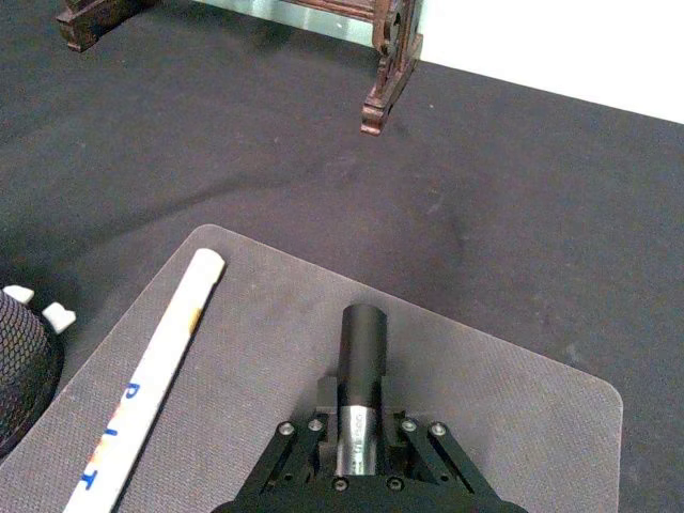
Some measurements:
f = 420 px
From where the picture was taken, point (46, 395) is about 7.1 inches away.
Between the marker at pixel (360, 346) and point (515, 134), the lens is nearest to the marker at pixel (360, 346).
The z-distance from the camera to point (100, 273) is 8.6 inches.
Relative to the camera, point (364, 426) sits at a depth of 5.8 inches.
